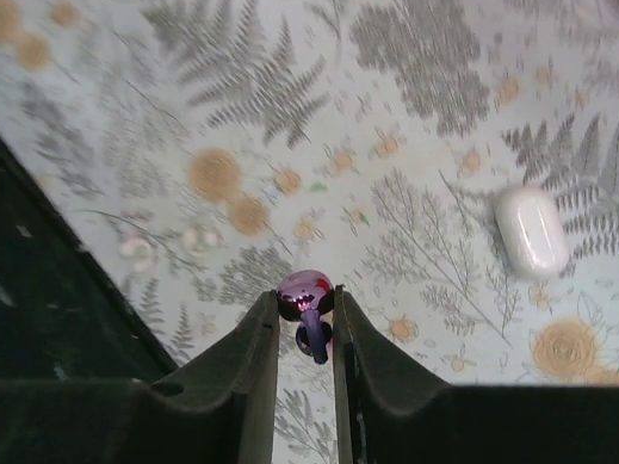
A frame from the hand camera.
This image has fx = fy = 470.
distance between the surface at 540,226 and the surface at 6,279 ... 16.0 inches.
the surface at 612,382 distance from lens ... 13.2 inches.
Euclidean the surface at 309,101–the surface at 612,382 ... 11.9 inches.
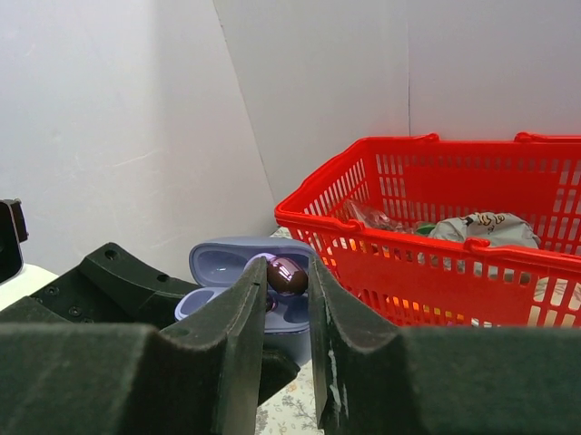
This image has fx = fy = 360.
distance between the surface at 469,276 and the surface at 228,163 ... 24.9 inches.
the surface at 228,163 distance from lens ... 35.0 inches.
Euclidean the surface at 220,224–the surface at 367,265 ... 19.1 inches.
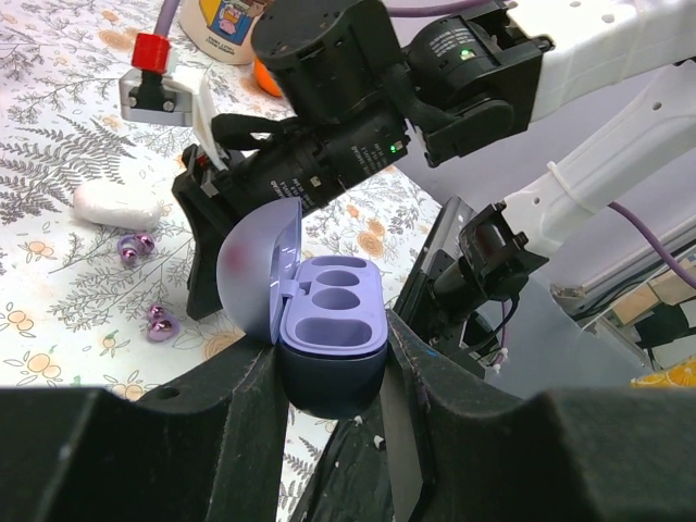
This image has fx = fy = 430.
distance between the surface at 20,371 and the surface at 17,460 ... 11.7 inches.
the surface at 115,250 distance from lens ... 13.8 inches.
Euclidean the surface at 286,27–the surface at 493,150 ... 22.8 inches.
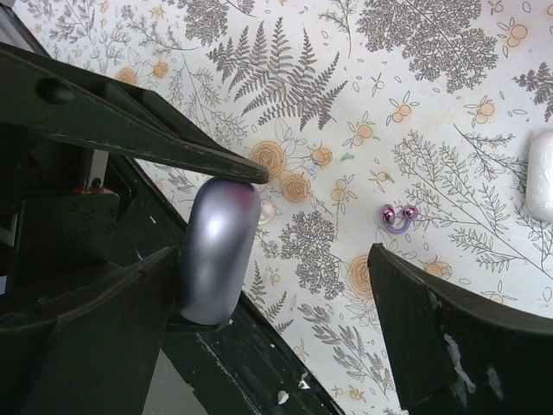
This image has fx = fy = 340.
distance between the surface at 269,112 and the surface at 407,328 ... 10.7 inches.
the surface at 85,43 distance from lens ... 17.2 inches.
Euclidean the surface at 124,149–the surface at 85,43 ... 16.6 inches.
